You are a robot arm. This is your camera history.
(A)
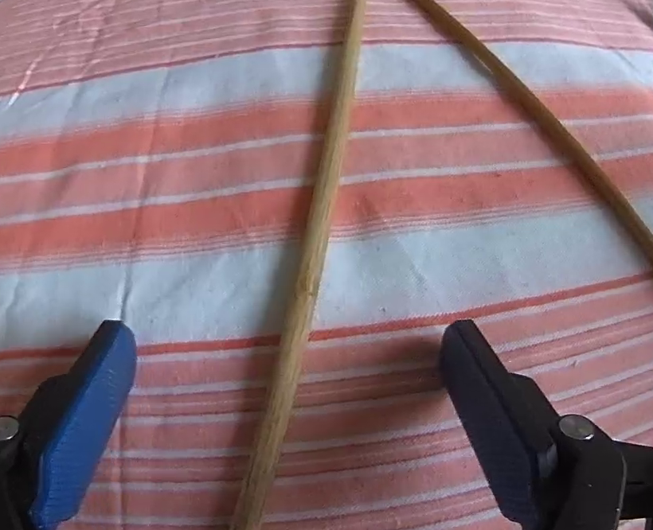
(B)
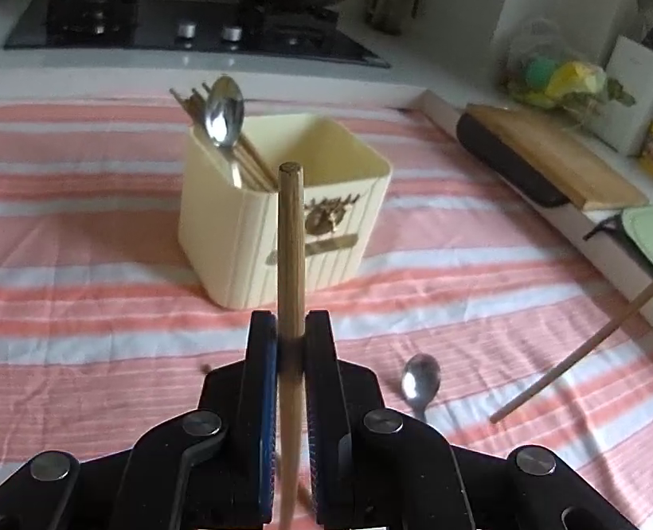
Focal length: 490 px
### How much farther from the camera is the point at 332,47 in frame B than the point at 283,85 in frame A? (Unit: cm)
80.9 cm.

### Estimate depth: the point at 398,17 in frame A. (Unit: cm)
About 18.2 cm.

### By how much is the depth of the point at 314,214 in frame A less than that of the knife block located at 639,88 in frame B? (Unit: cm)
73.9 cm.

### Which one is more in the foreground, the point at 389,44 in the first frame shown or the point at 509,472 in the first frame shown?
The point at 509,472 in the first frame shown.

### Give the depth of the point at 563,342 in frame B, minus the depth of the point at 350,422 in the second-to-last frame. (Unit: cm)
38.3 cm.

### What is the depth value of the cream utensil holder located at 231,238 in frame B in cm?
About 38.2 cm.

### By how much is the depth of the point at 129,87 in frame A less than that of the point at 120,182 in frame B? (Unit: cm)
35.6 cm.

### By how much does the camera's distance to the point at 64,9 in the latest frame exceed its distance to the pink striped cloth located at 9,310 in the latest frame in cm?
About 39.8 cm.

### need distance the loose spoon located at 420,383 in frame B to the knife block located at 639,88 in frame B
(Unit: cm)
About 91.3 cm.

